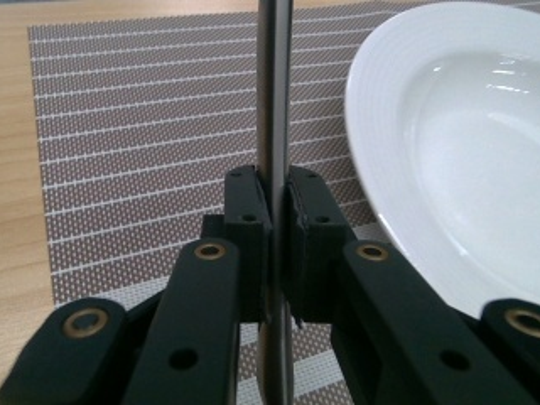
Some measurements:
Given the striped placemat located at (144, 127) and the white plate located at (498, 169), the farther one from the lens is the white plate.
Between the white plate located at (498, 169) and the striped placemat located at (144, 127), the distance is 18.3 centimetres.
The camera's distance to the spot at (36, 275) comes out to 13.2 centimetres.
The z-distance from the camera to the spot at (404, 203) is 14.5 centimetres.
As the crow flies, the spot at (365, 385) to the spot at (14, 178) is 15.5 centimetres.
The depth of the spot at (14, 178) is 14.7 centimetres.
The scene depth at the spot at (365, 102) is 16.1 centimetres.
